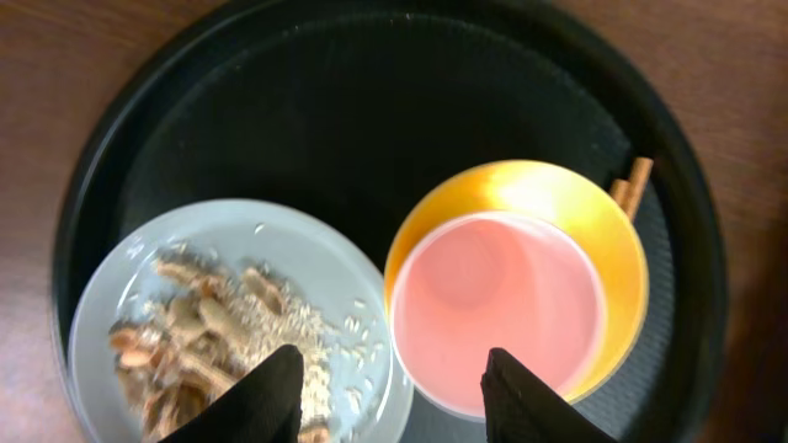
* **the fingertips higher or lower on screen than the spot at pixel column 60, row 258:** lower
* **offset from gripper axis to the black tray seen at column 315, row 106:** 43 millimetres to the left; 36 millimetres up
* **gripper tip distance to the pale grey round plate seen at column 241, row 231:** 158 millimetres
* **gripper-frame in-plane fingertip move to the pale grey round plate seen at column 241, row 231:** 85 millimetres to the left; 29 millimetres down
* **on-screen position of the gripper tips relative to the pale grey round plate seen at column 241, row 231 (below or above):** below
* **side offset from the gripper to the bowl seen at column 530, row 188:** 62 millimetres to the right
